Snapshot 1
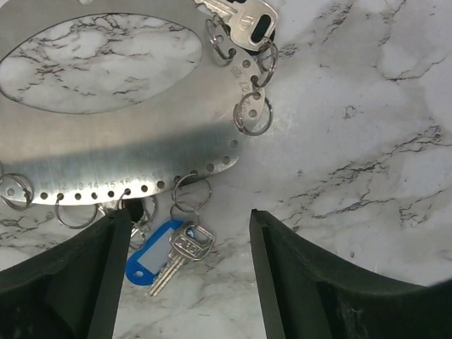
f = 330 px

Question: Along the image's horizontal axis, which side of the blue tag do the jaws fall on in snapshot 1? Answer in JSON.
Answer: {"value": "right"}

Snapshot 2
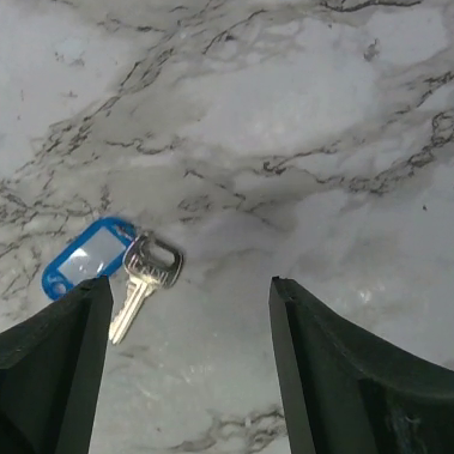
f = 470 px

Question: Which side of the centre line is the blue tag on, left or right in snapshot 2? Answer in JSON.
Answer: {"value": "left"}

